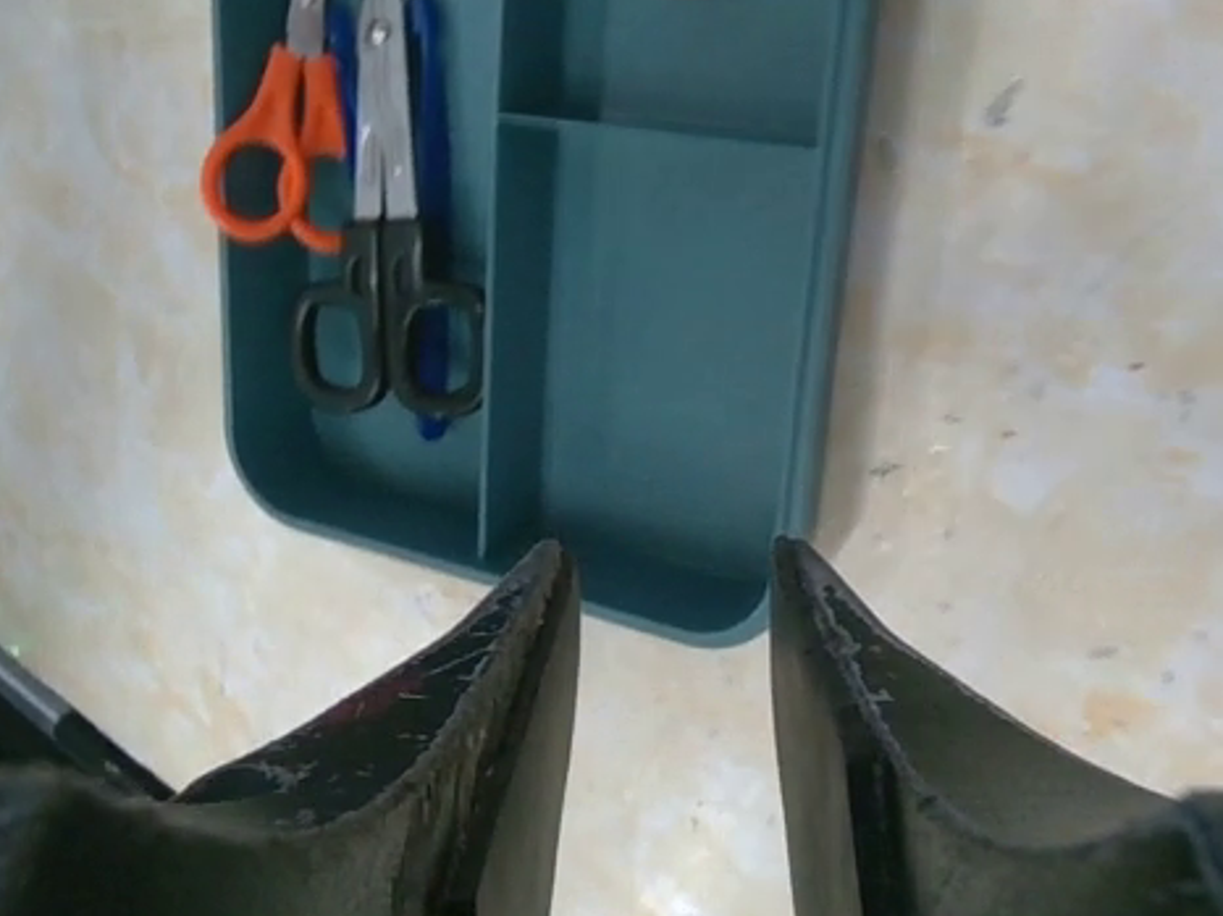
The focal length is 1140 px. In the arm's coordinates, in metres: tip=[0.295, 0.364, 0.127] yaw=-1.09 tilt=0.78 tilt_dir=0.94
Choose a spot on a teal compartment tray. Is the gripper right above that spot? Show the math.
Teal compartment tray: pixel (652, 108)
Spot straight below the gripper: (887, 421)
Gap right in the picture ≈ -0.054 m
Gap up in the picture ≈ 0.067 m
Picture right, in the arm's axes = (cos(yaw), sin(yaw)) = (cos(-1.09), sin(-1.09)) = (0.462, -0.887)
Picture up, in the arm's axes = (-sin(yaw), cos(yaw)) = (0.887, 0.462)
Move = gap right * picture right + gap up * picture up = -0.054 * (0.462, -0.887) + 0.067 * (0.887, 0.462) = (0.034, 0.079) m
Goal = tip + move = (0.295, 0.364) + (0.034, 0.079) = (0.329, 0.443) m
Length of the move = sqrt(0.034^2 + 0.079^2) = 0.086 m
Lined up (within 0.02 m)? 0.086 >= 0.02, so no
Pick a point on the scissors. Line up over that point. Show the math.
Scissors: pixel (373, 297)
Spot straight below the gripper: (887, 421)
Gap right in the picture ≈ -0.122 m
Gap up in the picture ≈ 0.023 m
Picture right, in the arm's axes = (cos(yaw), sin(yaw)) = (cos(-1.09), sin(-1.09)) = (0.462, -0.887)
Picture up, in the arm's axes = (-sin(yaw), cos(yaw)) = (0.887, 0.462)
Move = gap right * picture right + gap up * picture up = -0.122 * (0.462, -0.887) + 0.023 * (0.887, 0.462) = (-0.036, 0.119) m
Goal = tip + move = (0.295, 0.364) + (-0.036, 0.119) = (0.259, 0.483) m
Length of the move = sqrt((-0.036)^2 + 0.119^2) = 0.124 m
Lined up to begin with (within 0.02 m)? 0.124 >= 0.02, so no
